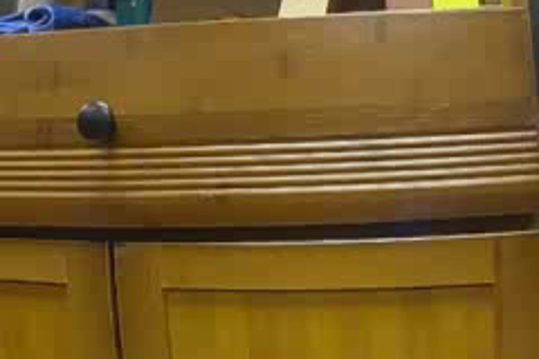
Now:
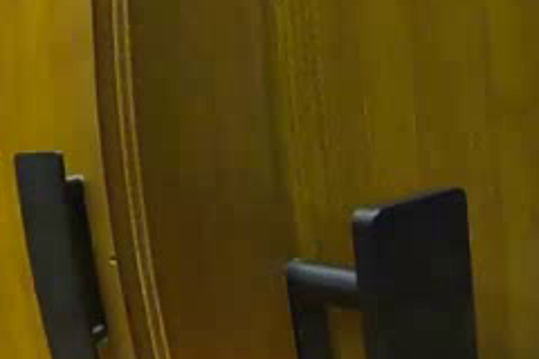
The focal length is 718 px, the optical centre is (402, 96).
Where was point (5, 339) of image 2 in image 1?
out of view
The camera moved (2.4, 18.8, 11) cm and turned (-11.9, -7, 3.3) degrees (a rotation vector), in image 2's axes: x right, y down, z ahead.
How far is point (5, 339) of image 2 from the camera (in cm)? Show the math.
Match in image 1: out of view, so can't triangulate
Depth by eye ≈ 38.3 cm
